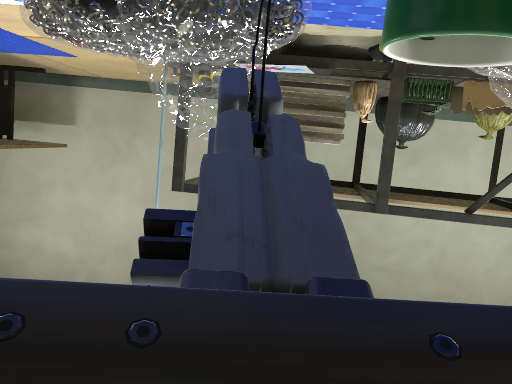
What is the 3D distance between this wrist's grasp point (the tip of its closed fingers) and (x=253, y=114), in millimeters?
14

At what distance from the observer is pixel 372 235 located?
4829 mm

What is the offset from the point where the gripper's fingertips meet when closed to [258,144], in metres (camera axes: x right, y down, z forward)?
(0.001, 0.000, -0.009)

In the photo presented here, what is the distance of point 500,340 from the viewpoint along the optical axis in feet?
0.219

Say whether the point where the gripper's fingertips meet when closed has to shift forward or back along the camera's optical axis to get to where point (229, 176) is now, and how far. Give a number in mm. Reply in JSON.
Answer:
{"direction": "back", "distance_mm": 43}

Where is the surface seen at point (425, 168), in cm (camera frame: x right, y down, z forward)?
(180.6, -25.0, 472.0)

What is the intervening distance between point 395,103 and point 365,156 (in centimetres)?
277.6

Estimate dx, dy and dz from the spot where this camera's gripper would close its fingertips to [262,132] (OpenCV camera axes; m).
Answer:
(0.003, -0.004, -0.009)

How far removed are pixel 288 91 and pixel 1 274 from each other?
440.8 cm

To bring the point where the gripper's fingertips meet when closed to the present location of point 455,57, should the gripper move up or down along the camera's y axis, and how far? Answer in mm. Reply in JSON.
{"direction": "up", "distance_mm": 65}

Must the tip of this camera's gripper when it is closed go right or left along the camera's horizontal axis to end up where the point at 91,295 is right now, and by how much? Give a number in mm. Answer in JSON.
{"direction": "left", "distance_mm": 23}

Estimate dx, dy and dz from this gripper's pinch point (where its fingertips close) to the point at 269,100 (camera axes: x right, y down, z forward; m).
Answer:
(0.006, -0.019, 0.010)

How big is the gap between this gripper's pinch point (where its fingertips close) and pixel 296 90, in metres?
2.252

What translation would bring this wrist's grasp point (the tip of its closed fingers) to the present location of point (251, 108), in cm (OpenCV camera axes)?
(-0.1, -1.6, 1.0)

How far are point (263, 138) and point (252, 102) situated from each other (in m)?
0.028

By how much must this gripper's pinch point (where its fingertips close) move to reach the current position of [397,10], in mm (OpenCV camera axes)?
(69, -73, 62)

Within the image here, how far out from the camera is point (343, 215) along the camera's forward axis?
482.1 centimetres

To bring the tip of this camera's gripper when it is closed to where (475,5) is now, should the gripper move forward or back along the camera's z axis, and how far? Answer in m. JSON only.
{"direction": "forward", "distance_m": 0.037}

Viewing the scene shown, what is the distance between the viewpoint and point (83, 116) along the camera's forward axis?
4845 millimetres

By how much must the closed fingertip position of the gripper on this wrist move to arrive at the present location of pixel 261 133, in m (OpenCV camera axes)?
(0.002, -0.004, -0.010)
